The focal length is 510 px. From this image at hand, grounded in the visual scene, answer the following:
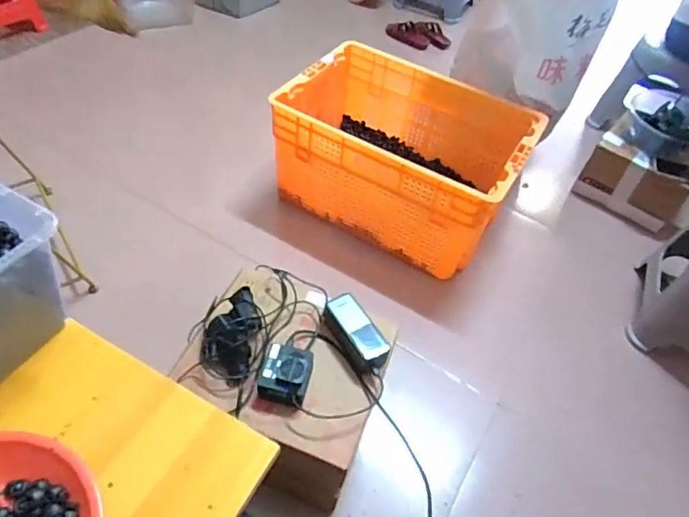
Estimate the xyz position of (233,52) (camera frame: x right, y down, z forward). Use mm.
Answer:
(-480, -893, 2189)

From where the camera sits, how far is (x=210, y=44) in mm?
2112

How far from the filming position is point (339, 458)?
0.732 metres

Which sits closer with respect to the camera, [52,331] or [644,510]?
[52,331]

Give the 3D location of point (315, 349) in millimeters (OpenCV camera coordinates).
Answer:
(-47, 150, 836)

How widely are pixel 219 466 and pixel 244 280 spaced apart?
0.515 metres

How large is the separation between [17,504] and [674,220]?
158.7cm

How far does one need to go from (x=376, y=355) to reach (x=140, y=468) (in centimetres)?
43.5

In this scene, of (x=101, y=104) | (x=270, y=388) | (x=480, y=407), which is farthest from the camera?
(x=101, y=104)

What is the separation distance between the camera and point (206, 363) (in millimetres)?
796

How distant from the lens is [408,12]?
2371 mm

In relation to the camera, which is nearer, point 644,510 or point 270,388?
point 270,388

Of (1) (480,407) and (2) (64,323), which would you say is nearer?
(2) (64,323)

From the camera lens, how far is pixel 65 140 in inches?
74.21

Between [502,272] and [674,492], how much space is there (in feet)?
1.993

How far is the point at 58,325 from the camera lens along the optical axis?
52.8 cm

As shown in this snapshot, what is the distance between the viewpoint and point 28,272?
457 mm

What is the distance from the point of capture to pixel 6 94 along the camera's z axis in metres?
1.742

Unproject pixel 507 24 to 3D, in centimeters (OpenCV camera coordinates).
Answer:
(41.4, -59.6, 128.7)

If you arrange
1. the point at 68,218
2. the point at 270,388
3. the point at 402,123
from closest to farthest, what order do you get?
1. the point at 270,388
2. the point at 68,218
3. the point at 402,123

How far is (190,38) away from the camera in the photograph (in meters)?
2.065

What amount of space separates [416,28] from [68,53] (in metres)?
1.337

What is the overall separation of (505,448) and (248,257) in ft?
2.465
